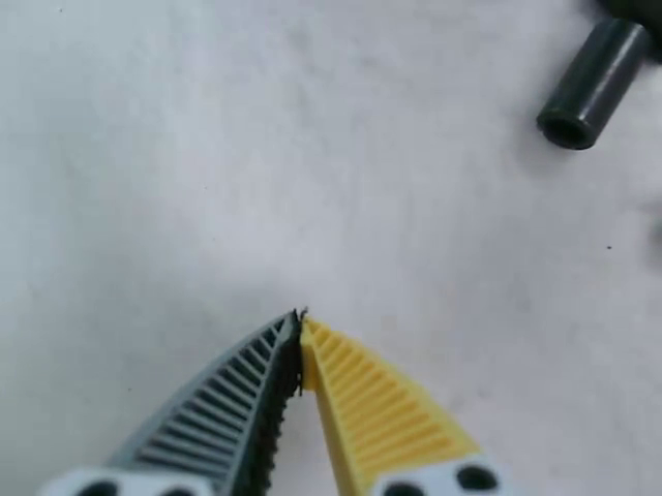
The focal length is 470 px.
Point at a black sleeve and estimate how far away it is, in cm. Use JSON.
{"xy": [592, 85], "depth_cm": 13.1}
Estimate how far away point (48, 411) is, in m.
0.144
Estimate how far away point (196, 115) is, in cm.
15.7
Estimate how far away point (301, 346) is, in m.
0.118
